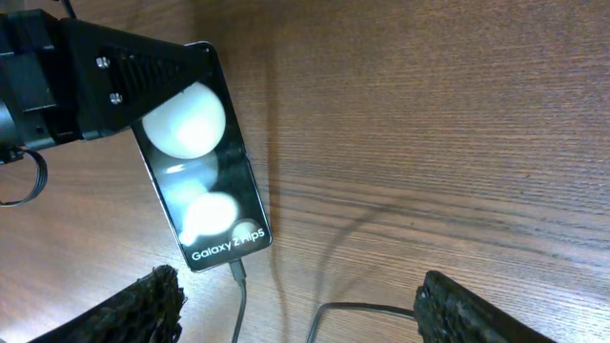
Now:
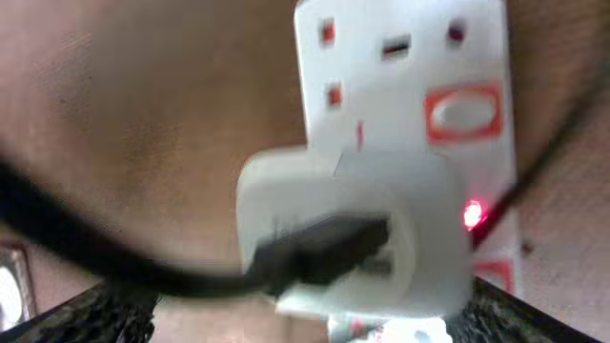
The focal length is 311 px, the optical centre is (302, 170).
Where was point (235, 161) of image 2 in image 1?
out of view
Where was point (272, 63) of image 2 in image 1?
out of view
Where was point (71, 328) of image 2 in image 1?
on the gripper
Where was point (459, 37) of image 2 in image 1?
out of view
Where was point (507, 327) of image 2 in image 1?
on the gripper
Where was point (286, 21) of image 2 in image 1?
out of view
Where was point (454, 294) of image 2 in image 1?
moved
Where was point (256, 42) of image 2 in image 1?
out of view
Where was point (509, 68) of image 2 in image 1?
out of view
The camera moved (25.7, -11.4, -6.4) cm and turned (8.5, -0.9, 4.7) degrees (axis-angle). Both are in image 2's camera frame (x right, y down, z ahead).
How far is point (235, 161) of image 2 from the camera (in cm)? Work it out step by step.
Same point in image 1: out of view, so can't triangulate
Depth by eye: about 16.8 cm
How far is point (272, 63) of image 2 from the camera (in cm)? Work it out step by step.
Same point in image 1: out of view, so can't triangulate
Depth by eye: about 15.2 cm
